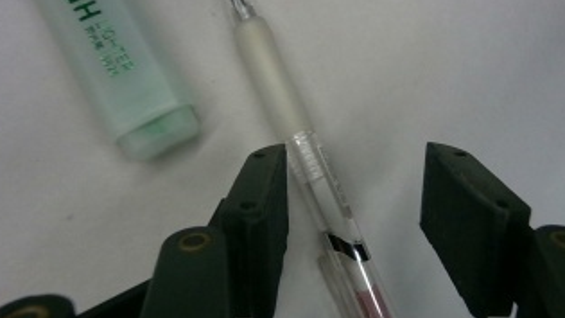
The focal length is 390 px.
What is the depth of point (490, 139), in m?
0.143
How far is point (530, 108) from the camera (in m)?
0.149
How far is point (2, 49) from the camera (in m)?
0.115
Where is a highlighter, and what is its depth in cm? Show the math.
Location: (139, 94)
Opposite edges: (64, 51), (131, 14)
Size in the image = √((131 − 64)² + (51 − 14)²) = 77 px
Physical size ≈ 2.1 cm
Depth = focal length × physical size ÷ size in the image = 390 × 2.1 ÷ 77 = 10.6 cm
